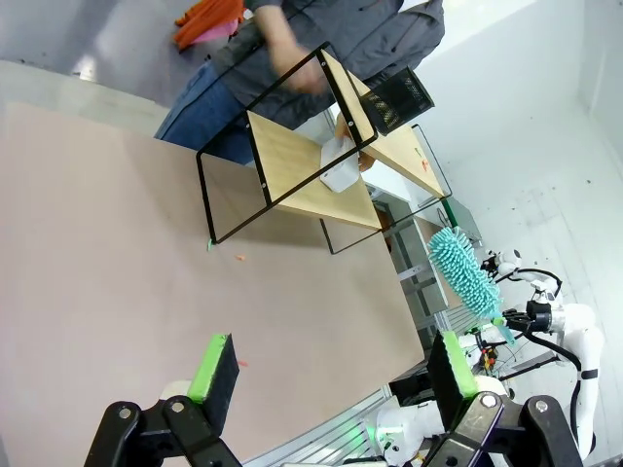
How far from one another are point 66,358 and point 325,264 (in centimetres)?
66.1

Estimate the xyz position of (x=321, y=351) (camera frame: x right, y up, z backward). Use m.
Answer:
(0.022, -0.248, -0.747)

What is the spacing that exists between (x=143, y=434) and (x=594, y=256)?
3.674 metres

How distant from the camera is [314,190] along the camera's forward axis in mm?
688

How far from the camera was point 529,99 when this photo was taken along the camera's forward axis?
2.605 metres

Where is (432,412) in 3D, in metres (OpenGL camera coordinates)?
(0.363, -0.521, -0.930)

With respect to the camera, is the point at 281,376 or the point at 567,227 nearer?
the point at 281,376

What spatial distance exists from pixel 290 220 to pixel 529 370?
6.728 ft

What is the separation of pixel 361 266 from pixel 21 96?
154.2 cm

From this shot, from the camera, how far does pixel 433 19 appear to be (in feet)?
2.454

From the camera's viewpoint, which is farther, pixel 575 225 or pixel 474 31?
pixel 575 225

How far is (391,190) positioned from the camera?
1.632 meters

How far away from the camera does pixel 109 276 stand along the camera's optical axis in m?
0.451

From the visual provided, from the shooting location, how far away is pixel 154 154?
60.8 centimetres

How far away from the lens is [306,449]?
0.758m

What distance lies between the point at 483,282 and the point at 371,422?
54.9 centimetres

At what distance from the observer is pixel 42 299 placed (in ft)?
1.169

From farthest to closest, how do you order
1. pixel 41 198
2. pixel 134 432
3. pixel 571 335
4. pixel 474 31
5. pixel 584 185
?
pixel 584 185
pixel 474 31
pixel 571 335
pixel 41 198
pixel 134 432

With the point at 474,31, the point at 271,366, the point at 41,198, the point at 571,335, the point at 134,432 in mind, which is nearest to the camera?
the point at 134,432

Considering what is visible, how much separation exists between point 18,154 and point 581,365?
4.308 ft

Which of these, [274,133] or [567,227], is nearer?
[274,133]

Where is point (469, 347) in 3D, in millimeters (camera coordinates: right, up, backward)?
(939, -649, -1887)

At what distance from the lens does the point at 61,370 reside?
0.340 metres
